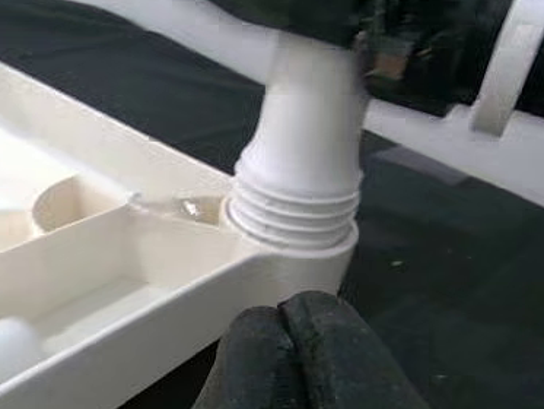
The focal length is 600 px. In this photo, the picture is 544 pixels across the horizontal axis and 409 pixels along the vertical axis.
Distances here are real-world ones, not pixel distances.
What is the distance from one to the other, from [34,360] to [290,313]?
127 millimetres

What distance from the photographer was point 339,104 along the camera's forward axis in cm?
20.5

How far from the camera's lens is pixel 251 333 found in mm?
82

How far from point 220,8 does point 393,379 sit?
0.481 feet

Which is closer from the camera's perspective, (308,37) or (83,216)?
(308,37)

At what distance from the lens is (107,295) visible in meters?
0.239

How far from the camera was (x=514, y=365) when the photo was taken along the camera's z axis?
262 mm

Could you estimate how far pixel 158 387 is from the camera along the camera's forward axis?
20.8 centimetres

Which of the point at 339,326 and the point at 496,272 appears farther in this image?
the point at 496,272

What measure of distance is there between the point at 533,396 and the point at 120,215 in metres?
0.186

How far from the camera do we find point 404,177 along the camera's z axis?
423 mm

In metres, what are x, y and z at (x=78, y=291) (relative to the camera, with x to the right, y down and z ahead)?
(-0.077, 0.035, 0.233)

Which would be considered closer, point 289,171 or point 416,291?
point 289,171

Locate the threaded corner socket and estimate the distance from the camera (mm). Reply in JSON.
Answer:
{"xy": [292, 208], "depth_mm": 224}

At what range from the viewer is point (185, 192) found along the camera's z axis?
274 millimetres

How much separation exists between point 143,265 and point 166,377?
53mm

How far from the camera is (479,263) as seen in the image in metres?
0.334

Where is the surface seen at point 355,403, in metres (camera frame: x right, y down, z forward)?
(0.009, 0.022, 0.065)
